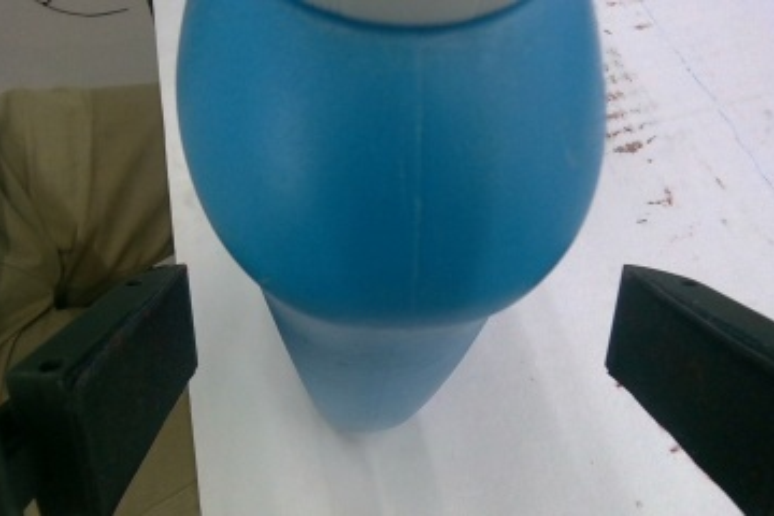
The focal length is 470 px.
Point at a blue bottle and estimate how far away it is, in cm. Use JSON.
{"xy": [392, 145], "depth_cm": 4.1}
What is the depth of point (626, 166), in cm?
24.2
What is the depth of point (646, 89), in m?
0.264
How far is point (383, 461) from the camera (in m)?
0.185
